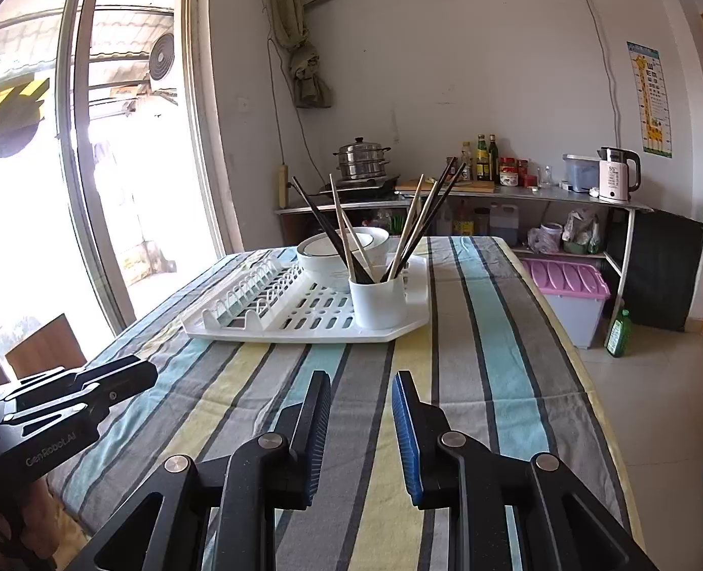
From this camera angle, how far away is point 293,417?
9.0 centimetres

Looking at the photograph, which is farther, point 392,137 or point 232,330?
point 392,137

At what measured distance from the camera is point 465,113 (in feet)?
4.734

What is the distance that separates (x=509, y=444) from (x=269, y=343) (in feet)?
1.044

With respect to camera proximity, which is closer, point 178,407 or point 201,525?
point 201,525

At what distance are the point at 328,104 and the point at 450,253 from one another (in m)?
1.546

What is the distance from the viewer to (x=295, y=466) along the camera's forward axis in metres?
0.070

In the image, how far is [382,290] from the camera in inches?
14.27

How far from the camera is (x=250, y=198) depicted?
1.432m

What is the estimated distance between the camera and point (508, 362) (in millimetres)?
303

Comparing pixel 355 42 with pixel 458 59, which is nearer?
pixel 458 59

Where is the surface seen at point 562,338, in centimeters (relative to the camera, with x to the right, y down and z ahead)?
(26.0, 6.2, 31.6)

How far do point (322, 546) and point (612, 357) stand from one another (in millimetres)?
1607

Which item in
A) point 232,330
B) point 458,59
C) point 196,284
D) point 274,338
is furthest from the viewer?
point 458,59

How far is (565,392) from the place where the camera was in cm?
24.2

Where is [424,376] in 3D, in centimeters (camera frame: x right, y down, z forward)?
(7.5, 9.5, 30.9)

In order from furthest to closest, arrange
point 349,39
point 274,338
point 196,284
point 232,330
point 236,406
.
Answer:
point 349,39 > point 196,284 > point 232,330 > point 274,338 > point 236,406

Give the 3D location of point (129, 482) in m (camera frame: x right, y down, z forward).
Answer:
(-0.218, 0.185, 0.198)

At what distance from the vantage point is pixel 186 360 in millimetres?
389

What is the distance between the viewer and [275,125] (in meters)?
1.504

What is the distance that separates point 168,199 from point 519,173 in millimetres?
2989

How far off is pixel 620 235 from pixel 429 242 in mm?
1287

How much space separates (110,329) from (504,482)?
1.347 m
